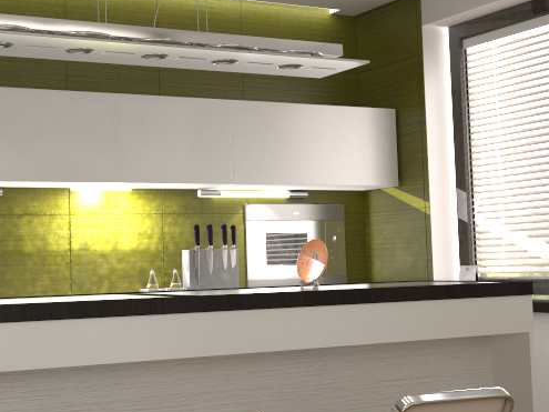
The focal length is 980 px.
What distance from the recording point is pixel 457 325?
12.3ft

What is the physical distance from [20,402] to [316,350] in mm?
1136

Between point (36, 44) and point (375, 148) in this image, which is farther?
point (375, 148)

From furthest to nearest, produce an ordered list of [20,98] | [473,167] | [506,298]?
[473,167] > [20,98] > [506,298]

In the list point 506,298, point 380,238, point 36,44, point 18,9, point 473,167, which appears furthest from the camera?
point 380,238

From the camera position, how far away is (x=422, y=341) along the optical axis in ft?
12.9

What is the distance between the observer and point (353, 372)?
12.3 ft

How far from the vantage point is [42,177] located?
444cm

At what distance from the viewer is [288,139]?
17.0 feet

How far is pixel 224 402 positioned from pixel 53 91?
183 centimetres

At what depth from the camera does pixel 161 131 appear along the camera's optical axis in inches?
189

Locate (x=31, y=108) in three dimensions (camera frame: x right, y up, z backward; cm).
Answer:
(-112, 45, -443)

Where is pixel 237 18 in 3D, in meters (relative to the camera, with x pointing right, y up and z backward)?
(-0.20, 1.04, -5.46)

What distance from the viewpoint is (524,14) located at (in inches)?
198

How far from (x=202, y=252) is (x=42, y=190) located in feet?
2.91

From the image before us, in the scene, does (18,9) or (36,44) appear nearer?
(36,44)

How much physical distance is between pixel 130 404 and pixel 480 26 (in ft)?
9.91

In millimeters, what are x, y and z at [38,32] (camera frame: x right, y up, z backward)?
(-798, 587, -3263)

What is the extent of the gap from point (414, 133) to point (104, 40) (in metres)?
2.61

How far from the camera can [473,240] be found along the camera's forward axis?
5.38 metres

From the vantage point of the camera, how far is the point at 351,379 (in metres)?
3.73

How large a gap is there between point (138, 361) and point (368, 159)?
2703mm
